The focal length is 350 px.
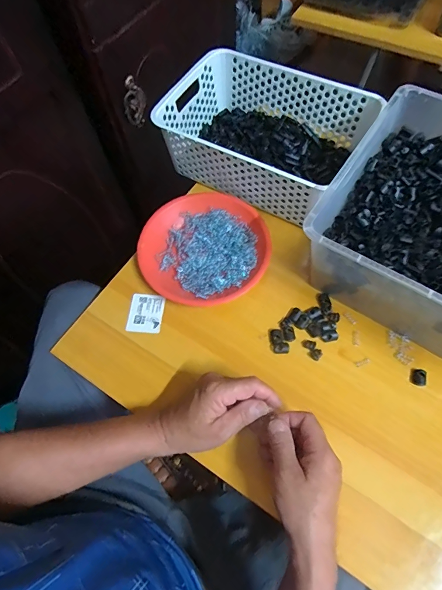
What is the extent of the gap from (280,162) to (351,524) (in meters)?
0.524

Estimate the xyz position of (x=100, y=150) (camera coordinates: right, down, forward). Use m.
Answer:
(-0.233, -0.279, 0.683)

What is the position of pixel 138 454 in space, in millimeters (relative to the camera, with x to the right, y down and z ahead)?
(-90, 175, 388)

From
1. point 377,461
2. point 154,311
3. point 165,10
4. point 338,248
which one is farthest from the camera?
point 165,10

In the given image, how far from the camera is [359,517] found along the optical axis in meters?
0.414

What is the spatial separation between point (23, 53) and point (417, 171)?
55.5 centimetres

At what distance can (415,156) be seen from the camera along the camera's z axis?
506mm

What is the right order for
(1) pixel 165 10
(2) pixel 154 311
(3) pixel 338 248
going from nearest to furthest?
(3) pixel 338 248 → (2) pixel 154 311 → (1) pixel 165 10

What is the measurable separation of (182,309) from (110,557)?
29.2 cm

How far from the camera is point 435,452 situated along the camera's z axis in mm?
418

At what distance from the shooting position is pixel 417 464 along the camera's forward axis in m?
0.417

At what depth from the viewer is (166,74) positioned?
67.0 cm

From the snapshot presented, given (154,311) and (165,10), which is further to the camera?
(165,10)

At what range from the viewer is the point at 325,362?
473mm

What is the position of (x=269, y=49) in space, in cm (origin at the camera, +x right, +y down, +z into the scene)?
(19.6, -99.7, 143.4)

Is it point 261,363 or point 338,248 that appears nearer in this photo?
point 338,248

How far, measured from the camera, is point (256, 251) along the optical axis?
20.48 inches

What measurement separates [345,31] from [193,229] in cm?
67.1

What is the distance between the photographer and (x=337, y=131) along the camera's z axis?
595 millimetres

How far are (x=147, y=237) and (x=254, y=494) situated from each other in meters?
0.375

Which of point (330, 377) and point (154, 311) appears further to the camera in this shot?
point (154, 311)

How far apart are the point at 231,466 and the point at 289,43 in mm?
1616

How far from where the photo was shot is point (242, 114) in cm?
65.7
